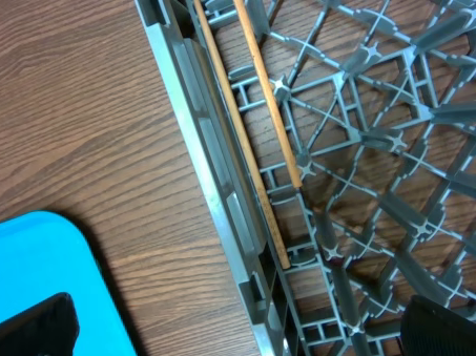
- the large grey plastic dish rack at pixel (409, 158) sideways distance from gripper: right: 133 mm
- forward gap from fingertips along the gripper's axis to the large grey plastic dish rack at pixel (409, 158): 181 mm
